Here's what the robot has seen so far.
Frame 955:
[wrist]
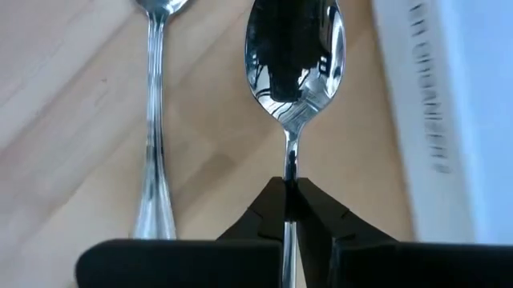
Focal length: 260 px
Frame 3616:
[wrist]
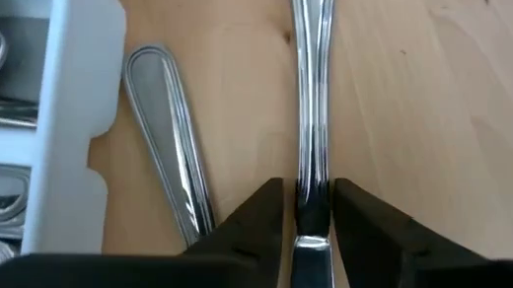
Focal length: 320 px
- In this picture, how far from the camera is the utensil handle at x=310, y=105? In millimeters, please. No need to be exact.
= 92
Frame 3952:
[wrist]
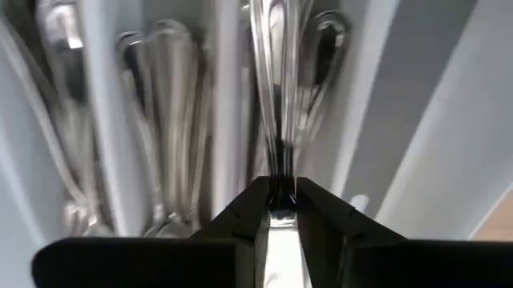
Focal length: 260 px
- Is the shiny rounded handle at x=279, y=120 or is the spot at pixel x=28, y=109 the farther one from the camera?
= spot at pixel x=28, y=109
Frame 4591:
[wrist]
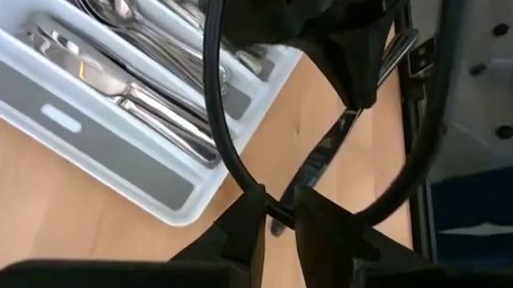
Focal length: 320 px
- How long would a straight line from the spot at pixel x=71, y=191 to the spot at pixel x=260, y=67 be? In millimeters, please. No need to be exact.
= 241
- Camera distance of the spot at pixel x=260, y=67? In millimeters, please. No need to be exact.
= 379
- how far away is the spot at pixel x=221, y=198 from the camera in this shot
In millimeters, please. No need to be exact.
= 323
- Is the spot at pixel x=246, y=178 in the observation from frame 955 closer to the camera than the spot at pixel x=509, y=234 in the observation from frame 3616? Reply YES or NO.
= NO
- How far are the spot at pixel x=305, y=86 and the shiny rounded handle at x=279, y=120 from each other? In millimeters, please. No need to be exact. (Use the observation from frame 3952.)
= 27
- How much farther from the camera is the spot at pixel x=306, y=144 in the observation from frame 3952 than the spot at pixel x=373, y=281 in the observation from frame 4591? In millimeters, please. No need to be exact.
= 92
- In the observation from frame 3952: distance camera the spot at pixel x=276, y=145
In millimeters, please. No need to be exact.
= 112
